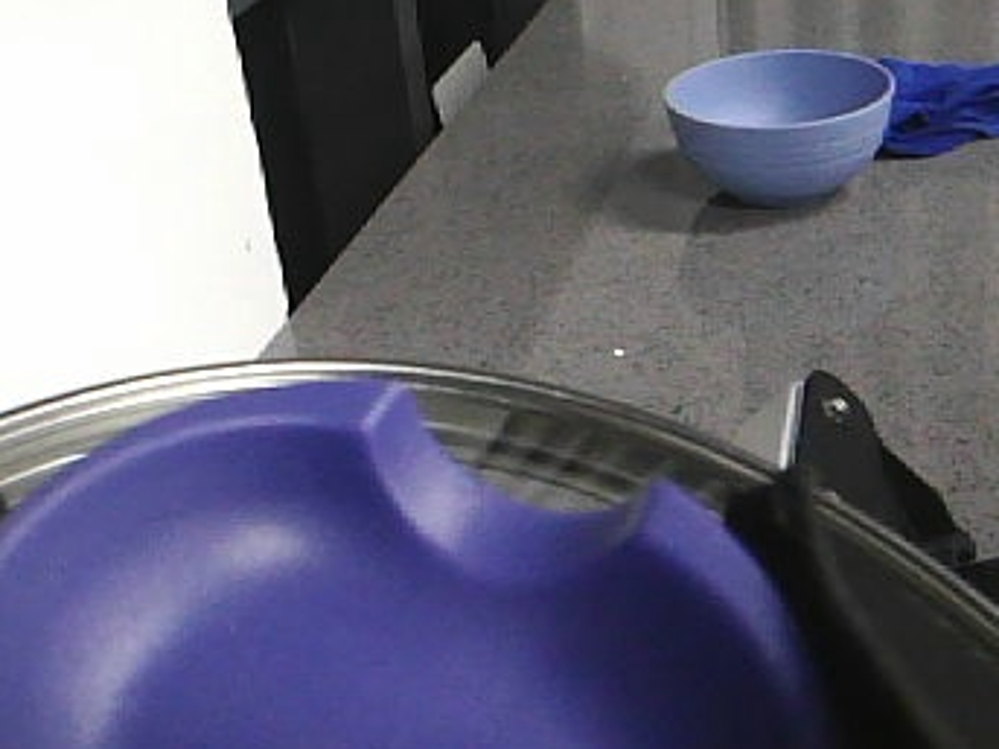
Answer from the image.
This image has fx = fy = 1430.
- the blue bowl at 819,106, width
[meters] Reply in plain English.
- Width-wise, the blue bowl at 819,106 comes in at 0.131 meters.
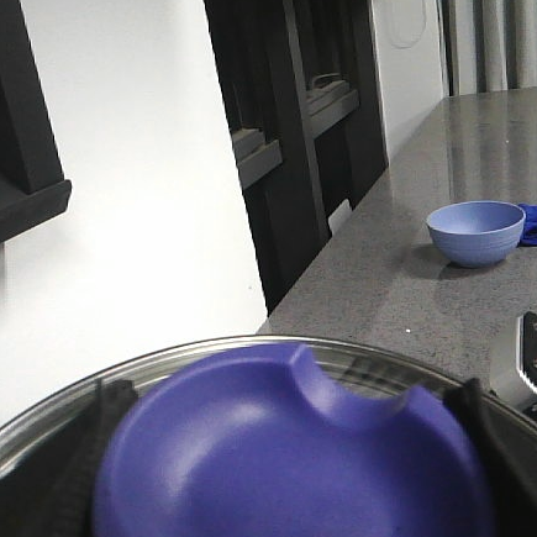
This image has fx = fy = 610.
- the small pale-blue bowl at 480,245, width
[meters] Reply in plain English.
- Width-wise, the small pale-blue bowl at 480,245 comes in at 0.131 meters.
